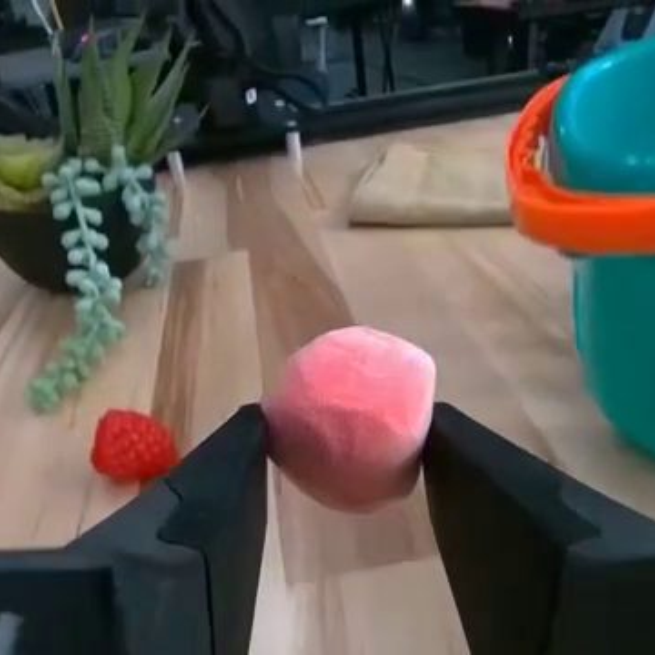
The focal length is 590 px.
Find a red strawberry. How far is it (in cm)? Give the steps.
Position in the image: (133, 446)
Opposite edges: (93, 445), (173, 445)
Span in the image = 173 - 93 = 80 px
Actual span ≈ 2.5 cm
Distance = focal length * actual span / span in the image = 590 * 2.5 / 80 = 18.4 cm
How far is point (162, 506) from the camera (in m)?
0.067
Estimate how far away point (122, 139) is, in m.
0.304
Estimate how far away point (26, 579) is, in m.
0.035
